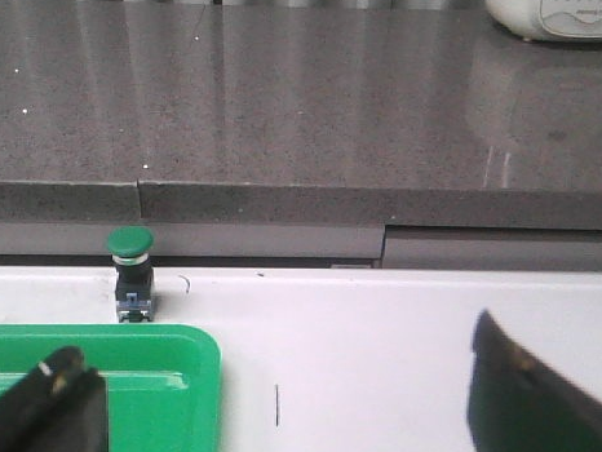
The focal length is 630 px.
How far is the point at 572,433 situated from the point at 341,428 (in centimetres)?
39.9

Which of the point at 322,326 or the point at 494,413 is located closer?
the point at 494,413

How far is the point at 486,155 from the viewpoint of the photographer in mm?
643

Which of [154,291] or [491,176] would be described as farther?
[491,176]

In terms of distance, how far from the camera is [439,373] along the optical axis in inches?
20.21

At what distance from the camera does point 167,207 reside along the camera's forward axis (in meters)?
0.575

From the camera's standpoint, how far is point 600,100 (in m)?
0.791

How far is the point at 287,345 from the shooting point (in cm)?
53.0

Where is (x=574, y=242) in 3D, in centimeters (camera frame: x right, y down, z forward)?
(26.0, 1.5, 62.6)

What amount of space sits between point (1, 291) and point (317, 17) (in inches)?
27.72

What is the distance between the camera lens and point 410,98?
766 mm

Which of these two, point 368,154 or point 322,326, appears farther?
point 368,154

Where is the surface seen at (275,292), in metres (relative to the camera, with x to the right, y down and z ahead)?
(-0.023, 0.061, 0.588)

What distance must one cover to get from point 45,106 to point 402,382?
478mm

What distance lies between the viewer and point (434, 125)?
2.299ft

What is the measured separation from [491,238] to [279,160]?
8.49 inches

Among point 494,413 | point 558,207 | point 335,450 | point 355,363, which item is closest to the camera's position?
point 494,413

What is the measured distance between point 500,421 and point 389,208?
48.9 centimetres

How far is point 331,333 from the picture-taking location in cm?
54.5

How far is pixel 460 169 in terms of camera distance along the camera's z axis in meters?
0.612

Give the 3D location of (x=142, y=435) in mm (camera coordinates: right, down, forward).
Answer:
(-111, 147, 446)

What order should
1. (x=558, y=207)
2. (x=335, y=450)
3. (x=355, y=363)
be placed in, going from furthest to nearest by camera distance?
(x=558, y=207)
(x=355, y=363)
(x=335, y=450)

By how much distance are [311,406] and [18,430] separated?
0.411 meters
